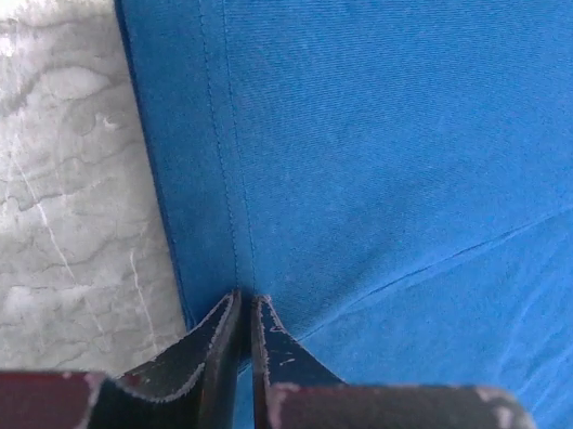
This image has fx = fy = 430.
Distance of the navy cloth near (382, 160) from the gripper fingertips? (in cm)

7.4 cm.

